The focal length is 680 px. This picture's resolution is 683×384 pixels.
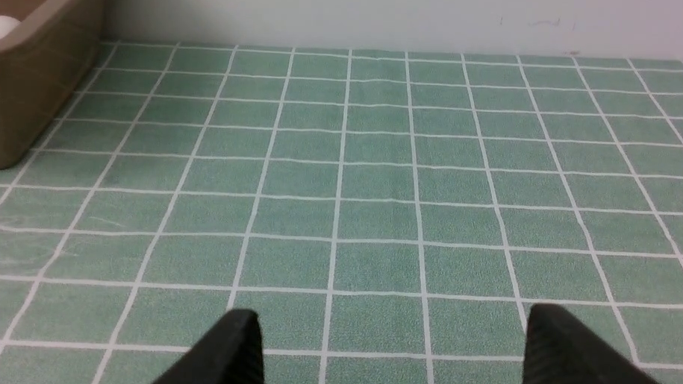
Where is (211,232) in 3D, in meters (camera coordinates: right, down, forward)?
(-0.073, 0.023, 0.385)

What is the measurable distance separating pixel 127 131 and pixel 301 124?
11.8 centimetres

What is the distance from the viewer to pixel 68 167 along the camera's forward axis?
0.43 metres

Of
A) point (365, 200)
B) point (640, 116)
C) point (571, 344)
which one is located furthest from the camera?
point (640, 116)

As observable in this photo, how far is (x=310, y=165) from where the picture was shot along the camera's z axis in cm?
44.1

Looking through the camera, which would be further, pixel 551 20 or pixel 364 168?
pixel 551 20

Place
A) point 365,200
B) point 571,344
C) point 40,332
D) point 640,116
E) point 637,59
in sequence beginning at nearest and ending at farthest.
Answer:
point 571,344, point 40,332, point 365,200, point 640,116, point 637,59

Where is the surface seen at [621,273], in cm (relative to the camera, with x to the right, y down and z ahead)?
(15.4, 4.5, 36.8)

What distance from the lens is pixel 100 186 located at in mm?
418

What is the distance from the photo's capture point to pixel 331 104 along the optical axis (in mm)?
511

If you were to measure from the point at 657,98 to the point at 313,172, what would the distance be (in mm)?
300

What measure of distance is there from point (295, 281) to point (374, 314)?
0.05m

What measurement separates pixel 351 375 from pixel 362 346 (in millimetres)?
18

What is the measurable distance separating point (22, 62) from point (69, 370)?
0.18 meters

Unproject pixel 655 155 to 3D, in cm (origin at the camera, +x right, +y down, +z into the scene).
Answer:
(22.0, -2.6, 46.7)

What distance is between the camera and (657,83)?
1.837ft

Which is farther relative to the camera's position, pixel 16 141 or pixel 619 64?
pixel 619 64

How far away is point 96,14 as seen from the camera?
1.708 feet

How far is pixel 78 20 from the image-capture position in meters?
0.48

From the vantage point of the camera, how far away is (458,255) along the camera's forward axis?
0.38 meters

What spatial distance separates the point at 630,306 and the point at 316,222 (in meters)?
0.18

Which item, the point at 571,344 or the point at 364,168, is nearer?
the point at 571,344

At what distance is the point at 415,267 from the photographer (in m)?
0.36
